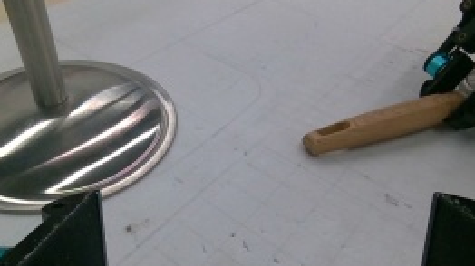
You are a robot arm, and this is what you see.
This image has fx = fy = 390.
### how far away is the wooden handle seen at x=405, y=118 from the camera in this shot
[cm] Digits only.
25.3

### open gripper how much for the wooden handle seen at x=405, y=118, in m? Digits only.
0.020

